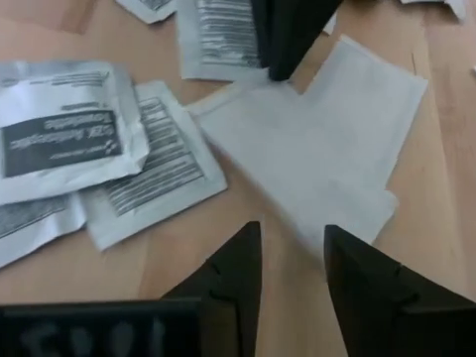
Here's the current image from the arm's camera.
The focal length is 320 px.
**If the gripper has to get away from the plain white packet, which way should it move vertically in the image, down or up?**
Down

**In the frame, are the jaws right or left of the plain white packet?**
Left

